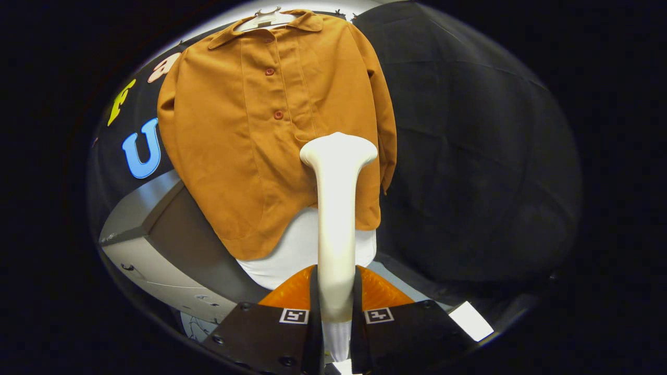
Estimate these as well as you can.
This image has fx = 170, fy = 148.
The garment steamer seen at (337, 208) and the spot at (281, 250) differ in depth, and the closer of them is the garment steamer seen at (337, 208).
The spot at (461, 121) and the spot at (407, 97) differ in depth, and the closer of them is the spot at (461, 121).
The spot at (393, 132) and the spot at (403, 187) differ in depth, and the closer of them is the spot at (393, 132).
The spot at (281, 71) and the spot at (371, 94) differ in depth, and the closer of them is the spot at (281, 71).
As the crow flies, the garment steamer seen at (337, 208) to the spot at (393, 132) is thirty centimetres.
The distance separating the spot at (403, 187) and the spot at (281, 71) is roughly seventy-two centimetres.
